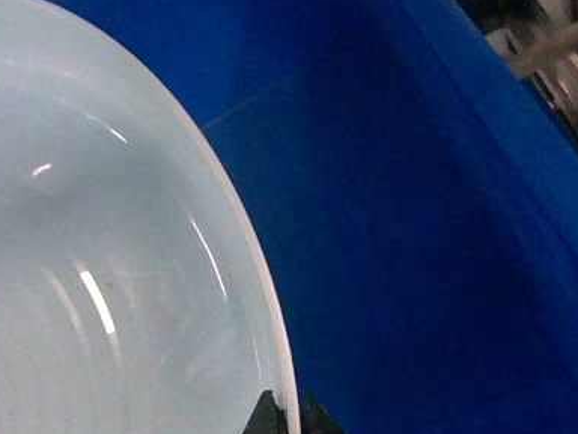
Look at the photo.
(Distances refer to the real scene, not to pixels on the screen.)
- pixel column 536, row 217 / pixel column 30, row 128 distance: 14 centimetres.
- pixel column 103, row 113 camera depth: 12 centimetres.
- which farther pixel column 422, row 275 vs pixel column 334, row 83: Pixel column 334, row 83.
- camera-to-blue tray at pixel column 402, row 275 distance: 39 centimetres.
